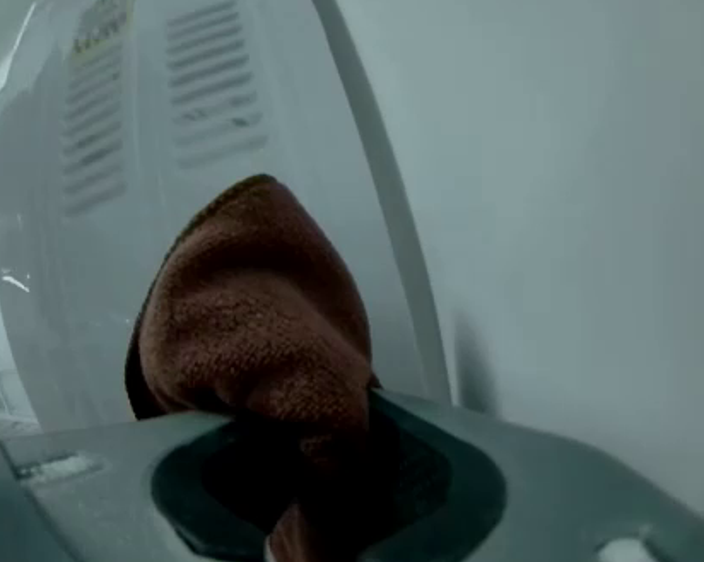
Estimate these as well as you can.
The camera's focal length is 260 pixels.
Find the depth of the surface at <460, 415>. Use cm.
The camera is 7.6 cm from the surface at <460, 415>.

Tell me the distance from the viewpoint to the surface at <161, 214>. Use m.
Close to 0.106 m.

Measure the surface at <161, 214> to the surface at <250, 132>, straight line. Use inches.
Estimated: 2.4 in.

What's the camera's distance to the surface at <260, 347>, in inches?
Approximately 3.0 in.

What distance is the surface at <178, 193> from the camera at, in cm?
About 10.6 cm.

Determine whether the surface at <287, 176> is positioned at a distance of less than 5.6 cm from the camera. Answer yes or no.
no

